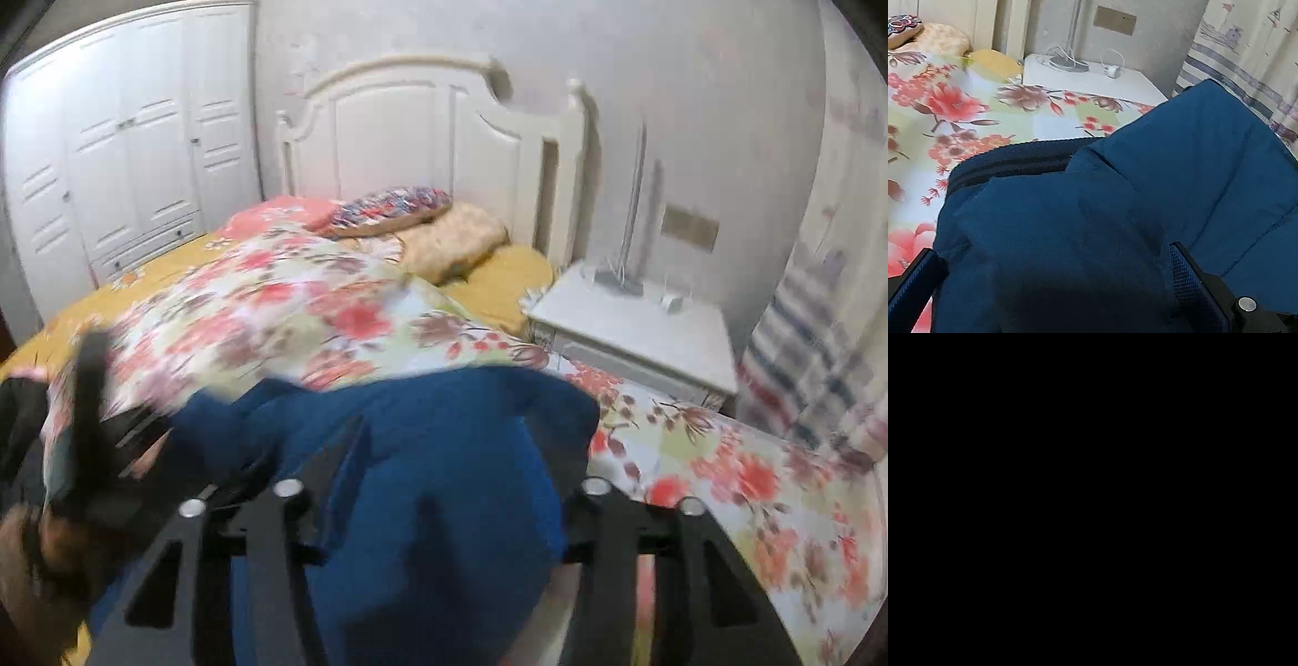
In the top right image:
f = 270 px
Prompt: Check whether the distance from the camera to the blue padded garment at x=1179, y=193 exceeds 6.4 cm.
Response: yes

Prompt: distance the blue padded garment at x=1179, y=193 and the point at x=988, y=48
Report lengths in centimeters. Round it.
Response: 102

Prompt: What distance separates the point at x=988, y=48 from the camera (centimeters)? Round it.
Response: 92

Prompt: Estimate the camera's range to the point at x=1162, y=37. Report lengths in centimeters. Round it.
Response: 109

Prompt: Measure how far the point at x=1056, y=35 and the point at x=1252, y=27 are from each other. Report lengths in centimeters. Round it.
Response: 78

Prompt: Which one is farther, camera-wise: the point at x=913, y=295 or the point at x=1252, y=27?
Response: point at x=1252, y=27

